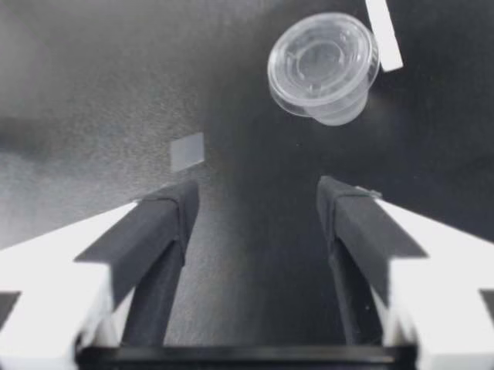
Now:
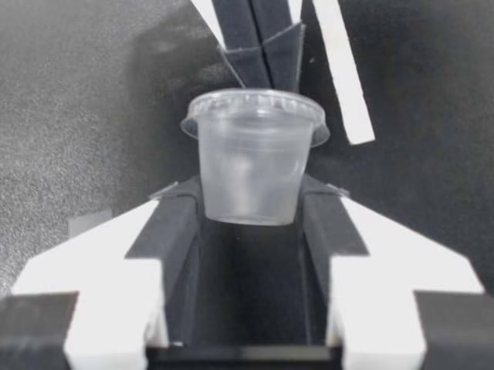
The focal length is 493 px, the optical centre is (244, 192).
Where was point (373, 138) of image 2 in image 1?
[401, 65]
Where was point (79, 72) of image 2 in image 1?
[172, 37]
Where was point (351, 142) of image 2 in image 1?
[384, 70]
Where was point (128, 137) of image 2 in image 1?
[211, 81]
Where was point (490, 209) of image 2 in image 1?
[492, 109]
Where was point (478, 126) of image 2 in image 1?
[485, 49]
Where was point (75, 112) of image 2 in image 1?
[170, 66]
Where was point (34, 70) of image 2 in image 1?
[137, 38]
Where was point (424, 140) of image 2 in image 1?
[441, 63]
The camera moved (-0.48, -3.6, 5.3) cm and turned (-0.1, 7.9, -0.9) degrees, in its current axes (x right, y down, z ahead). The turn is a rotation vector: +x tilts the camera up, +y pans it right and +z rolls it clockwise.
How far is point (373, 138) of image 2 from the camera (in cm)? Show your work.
In image 1: (401, 65)
Lens distortion: small
With the camera's turn undone = (401, 65) rotated by (0.1, -7.9, 0.9) degrees = (331, 70)
Shift in y = 70 - 138 = -68 px
Pixels from centre = 70 - 192 = -122 px
Depth = (focal length · move down - pixels from centre · move ahead) / shift = (493 · (-3.6) - (-122) · 5.3) / (-68) = (-1774.8 - (-646.6)) / (-68) = -1128.2 / (-68) = 16.6 cm
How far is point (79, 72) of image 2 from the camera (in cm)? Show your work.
In image 1: (172, 37)
Lens distortion: small
With the camera's turn undone = (172, 37) rotated by (0.1, -7.9, 0.9) degrees = (103, 30)
Shift in y = 30 - 72 = -42 px
Pixels from centre = 30 - 192 = -162 px
Depth = (focal length · move down - pixels from centre · move ahead) / shift = (493 · (-3.6) - (-162) · 5.3) / (-42) = (-1774.8 - (-858.6)) / (-42) = -916.2 / (-42) = 21.8 cm
